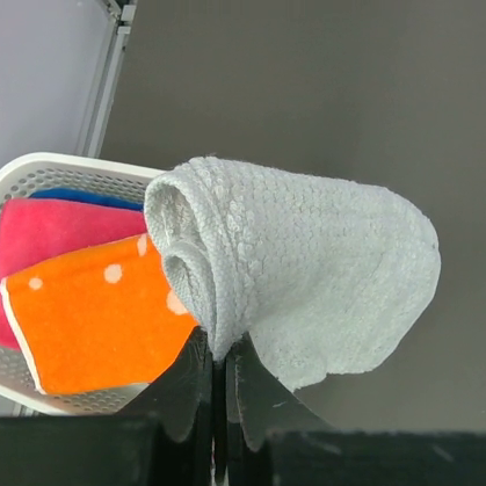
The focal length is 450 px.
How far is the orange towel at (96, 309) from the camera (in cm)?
39.3
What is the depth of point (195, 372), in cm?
10.2
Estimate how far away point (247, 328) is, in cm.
13.4
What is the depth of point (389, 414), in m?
0.420
